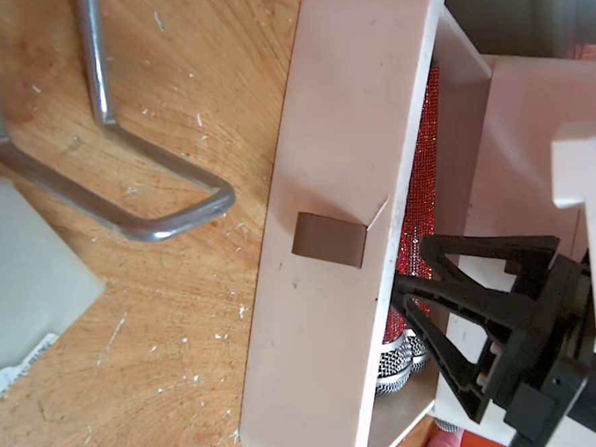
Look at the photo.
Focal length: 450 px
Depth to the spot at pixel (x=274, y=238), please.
0.259 m
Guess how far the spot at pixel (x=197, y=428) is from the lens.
0.249 m
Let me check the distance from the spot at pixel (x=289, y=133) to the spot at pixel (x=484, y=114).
0.153 m
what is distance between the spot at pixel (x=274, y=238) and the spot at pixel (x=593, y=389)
0.175 m
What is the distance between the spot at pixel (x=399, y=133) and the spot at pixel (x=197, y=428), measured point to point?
0.175 m
